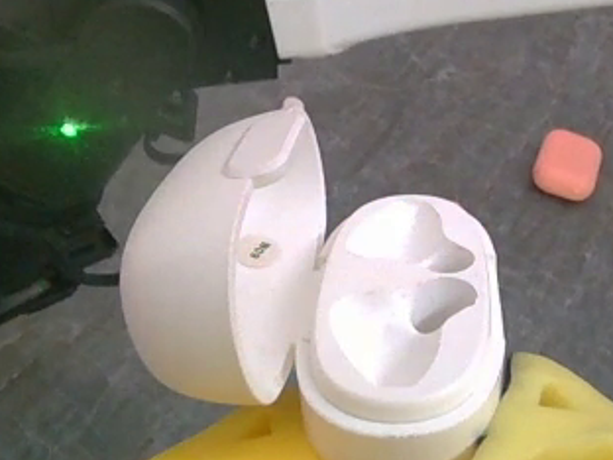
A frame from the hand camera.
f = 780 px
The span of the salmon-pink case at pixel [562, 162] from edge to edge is 46 millimetres.
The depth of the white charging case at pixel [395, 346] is 79 millimetres.
